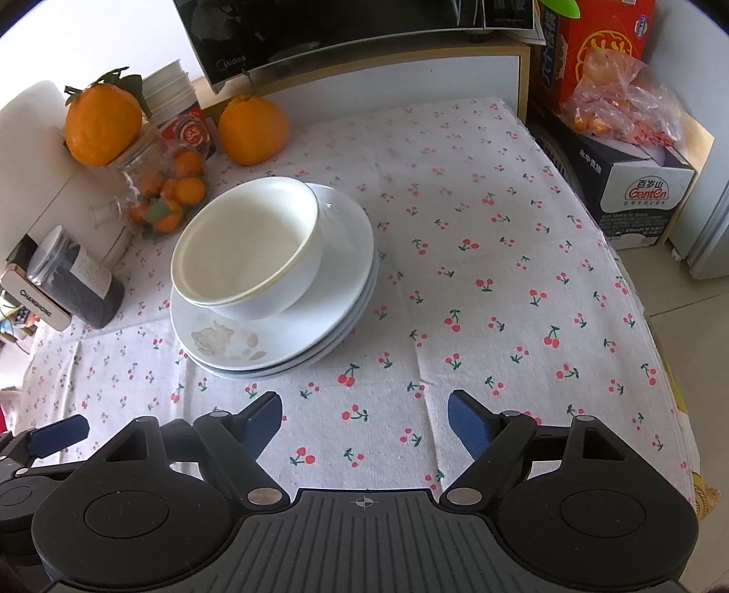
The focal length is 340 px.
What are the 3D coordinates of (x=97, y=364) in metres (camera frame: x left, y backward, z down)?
(0.301, -0.291, 0.055)

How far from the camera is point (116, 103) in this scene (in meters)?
0.233

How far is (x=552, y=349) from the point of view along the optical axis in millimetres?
216

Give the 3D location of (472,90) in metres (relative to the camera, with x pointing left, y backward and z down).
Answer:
(-0.163, -0.421, -0.344)

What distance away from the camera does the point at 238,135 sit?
359mm

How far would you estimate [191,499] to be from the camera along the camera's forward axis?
52 mm

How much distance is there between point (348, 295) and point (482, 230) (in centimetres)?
14.6

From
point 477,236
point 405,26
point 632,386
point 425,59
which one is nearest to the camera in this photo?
point 632,386

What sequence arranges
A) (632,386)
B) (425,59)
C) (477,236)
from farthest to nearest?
(425,59), (477,236), (632,386)

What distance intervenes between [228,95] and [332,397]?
465 millimetres

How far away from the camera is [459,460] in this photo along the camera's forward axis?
0.631ft

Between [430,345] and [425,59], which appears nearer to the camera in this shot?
[430,345]

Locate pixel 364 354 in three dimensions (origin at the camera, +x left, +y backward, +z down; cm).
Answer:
(0.1, -24.3, 2.8)

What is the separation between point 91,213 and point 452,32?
0.573 metres

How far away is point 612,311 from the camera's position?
21.6cm

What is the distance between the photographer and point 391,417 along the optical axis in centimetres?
21.6

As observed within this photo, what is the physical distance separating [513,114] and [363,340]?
377 mm

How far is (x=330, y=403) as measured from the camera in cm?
22.8

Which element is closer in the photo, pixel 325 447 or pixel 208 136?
pixel 325 447

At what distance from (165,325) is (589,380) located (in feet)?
1.205

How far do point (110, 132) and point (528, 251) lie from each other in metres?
0.426

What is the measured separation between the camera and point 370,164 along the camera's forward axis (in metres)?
0.359
